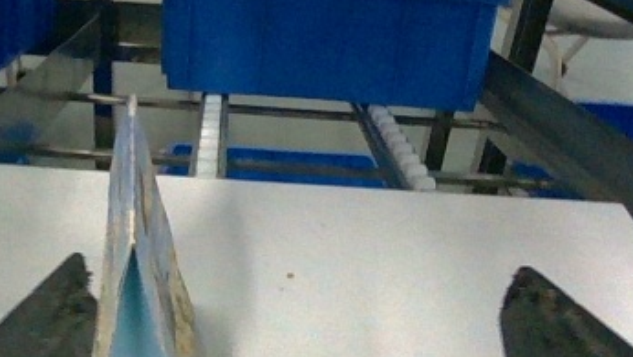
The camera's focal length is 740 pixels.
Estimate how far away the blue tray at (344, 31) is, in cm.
98.7
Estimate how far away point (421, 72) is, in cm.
100.2
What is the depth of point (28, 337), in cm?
8.1
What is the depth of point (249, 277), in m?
0.508
